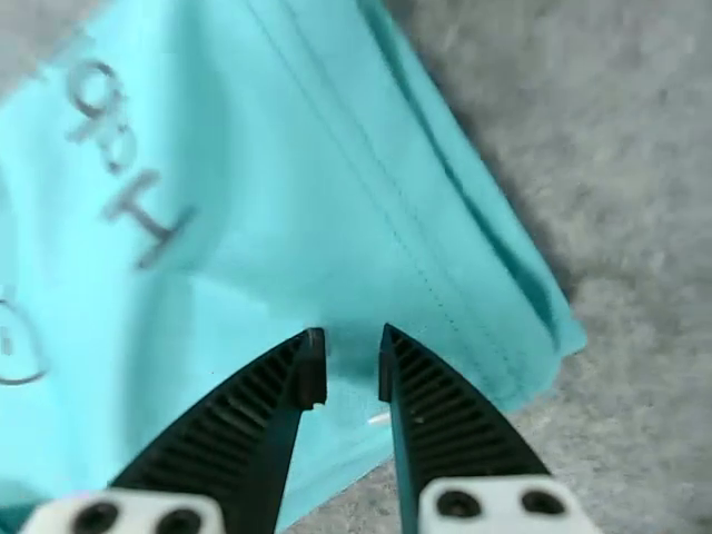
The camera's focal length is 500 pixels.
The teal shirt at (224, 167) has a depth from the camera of 5 inches.
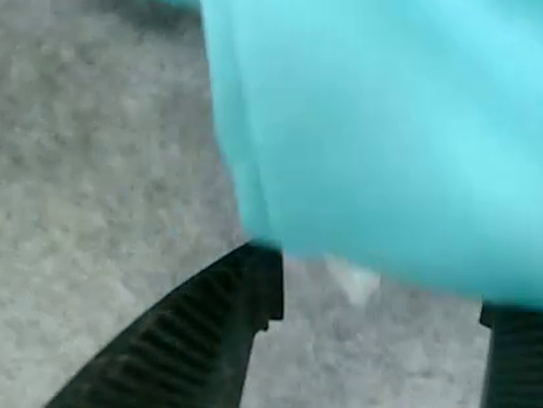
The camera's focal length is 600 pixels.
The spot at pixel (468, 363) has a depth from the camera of 7 inches.
